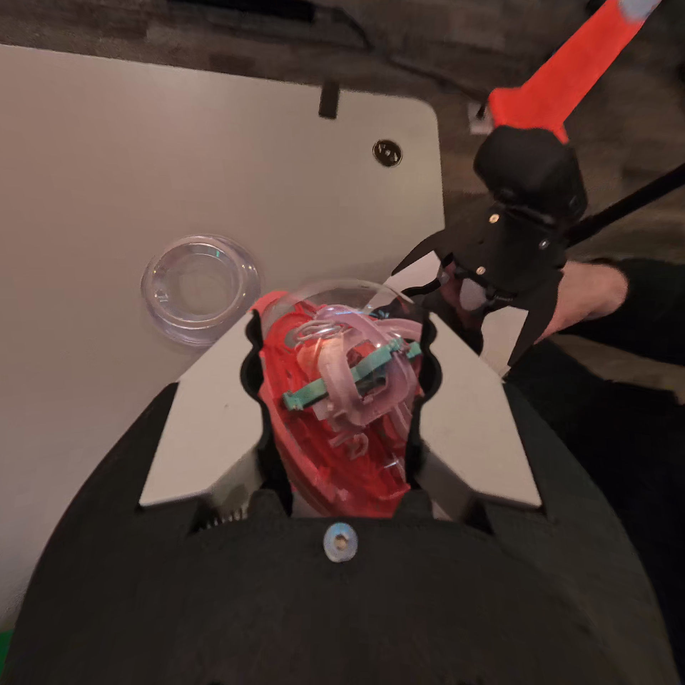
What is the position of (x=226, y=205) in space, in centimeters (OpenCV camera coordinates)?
(-11.8, -13.9, 29.2)

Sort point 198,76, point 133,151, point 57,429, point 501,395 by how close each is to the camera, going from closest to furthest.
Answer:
1. point 501,395
2. point 57,429
3. point 133,151
4. point 198,76

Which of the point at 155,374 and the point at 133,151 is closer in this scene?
the point at 155,374

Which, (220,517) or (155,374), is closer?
(220,517)

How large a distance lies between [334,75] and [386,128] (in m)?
1.190

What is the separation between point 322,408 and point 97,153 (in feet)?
1.122

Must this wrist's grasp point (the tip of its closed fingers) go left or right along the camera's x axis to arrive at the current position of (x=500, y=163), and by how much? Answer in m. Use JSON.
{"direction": "right", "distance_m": 0.080}

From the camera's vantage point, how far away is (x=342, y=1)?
4.044 feet

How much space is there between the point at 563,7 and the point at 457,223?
7.210 feet

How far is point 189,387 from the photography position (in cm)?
8.7

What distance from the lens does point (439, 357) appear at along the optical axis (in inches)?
3.91

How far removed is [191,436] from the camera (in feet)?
0.236

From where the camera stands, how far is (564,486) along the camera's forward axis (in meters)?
0.061

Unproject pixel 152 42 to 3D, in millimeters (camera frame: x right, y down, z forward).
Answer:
(-707, -1118, 1071)

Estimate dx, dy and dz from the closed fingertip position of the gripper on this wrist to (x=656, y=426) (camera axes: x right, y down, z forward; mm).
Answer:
(298, 96, 122)

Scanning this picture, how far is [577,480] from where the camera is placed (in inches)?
2.46

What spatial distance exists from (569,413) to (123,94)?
59.2cm

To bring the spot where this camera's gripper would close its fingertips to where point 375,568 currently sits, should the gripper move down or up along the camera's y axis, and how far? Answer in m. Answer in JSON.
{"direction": "down", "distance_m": 0.052}

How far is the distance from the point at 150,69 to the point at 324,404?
39.9 cm

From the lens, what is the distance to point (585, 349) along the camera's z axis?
1.138m

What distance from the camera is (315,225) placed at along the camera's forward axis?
0.302 m

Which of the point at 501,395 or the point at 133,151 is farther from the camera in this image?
the point at 133,151

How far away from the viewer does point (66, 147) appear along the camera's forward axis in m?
0.277

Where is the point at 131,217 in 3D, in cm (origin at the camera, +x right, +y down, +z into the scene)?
(-20.3, -12.0, 27.6)

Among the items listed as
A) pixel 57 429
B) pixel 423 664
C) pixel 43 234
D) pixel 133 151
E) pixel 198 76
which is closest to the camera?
pixel 423 664

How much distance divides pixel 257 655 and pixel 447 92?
170.6 centimetres

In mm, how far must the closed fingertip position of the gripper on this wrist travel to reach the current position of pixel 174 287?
202
